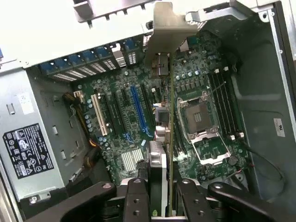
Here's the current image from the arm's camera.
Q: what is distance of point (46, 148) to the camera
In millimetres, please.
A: Roughly 238 mm from the viewpoint.
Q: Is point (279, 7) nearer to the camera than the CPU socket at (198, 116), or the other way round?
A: Point (279, 7), by the look of it.
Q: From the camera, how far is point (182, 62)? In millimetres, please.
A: Approximately 382 mm.
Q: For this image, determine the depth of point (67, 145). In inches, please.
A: It's 11.4 in away.
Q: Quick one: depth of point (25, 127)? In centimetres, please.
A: It's about 23.4 cm away.
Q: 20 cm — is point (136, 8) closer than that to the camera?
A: No
